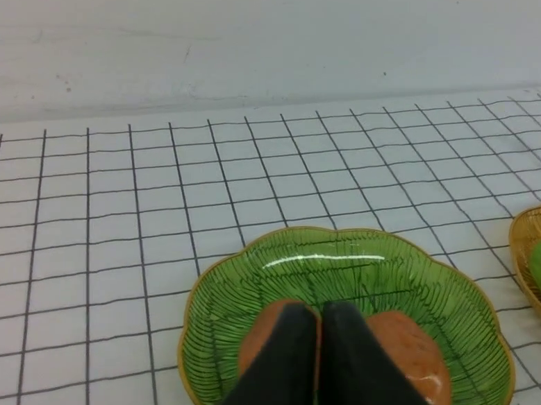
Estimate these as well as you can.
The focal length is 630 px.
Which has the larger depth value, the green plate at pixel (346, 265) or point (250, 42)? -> point (250, 42)
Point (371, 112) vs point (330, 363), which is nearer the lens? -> point (330, 363)
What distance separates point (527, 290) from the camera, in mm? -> 507
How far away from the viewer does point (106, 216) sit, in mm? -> 632
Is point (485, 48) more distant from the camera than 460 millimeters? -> Yes
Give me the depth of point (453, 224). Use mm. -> 631
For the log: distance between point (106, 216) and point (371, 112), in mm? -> 367
